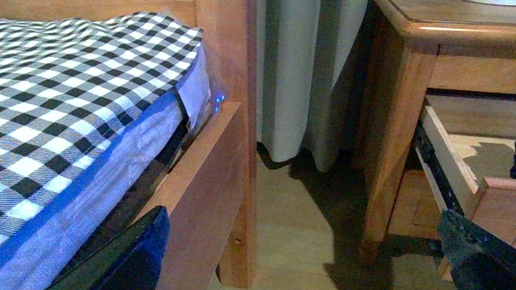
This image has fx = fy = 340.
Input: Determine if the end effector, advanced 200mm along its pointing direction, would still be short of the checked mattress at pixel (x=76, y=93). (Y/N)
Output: N.
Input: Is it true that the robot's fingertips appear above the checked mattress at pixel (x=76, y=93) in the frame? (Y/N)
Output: N.
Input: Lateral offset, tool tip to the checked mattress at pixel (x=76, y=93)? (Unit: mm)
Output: Left: 137mm.
